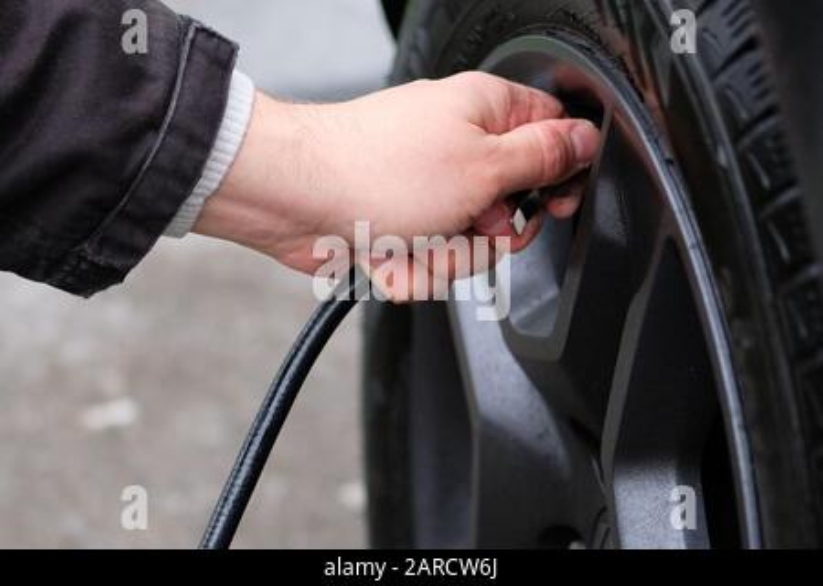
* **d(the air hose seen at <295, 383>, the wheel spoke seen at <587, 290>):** 0.164 m
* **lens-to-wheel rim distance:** 1.228 m
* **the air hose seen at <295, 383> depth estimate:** 1.257 m
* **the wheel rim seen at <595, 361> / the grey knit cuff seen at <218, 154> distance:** 0.218 m
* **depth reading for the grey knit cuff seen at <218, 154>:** 1.167 m
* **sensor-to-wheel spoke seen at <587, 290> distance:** 1.198 m
